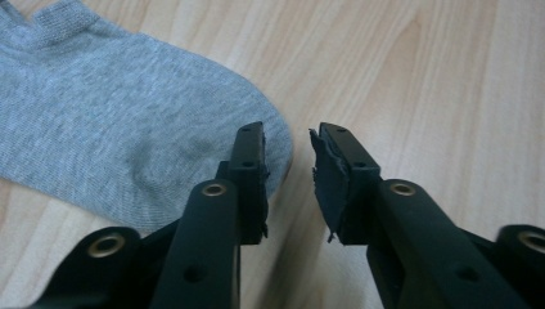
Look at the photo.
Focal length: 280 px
Checking: how far is the point at (x=43, y=40) from the point at (x=504, y=27)?
(A) 22.7 cm
(B) 10.7 cm

A

If I'm looking through this camera, how far away is the point at (x=316, y=94)?
(A) 12.8 cm
(B) 8.2 cm

A

depth check: the point at (x=504, y=27) vs the point at (x=297, y=119), which is farther
(A) the point at (x=297, y=119)
(B) the point at (x=504, y=27)

B

Is the point at (x=43, y=40) at less than 17 cm from the camera?
(A) No
(B) Yes

B

The point at (x=17, y=50) — depth?
(A) 12.1 cm
(B) 6.2 cm

A

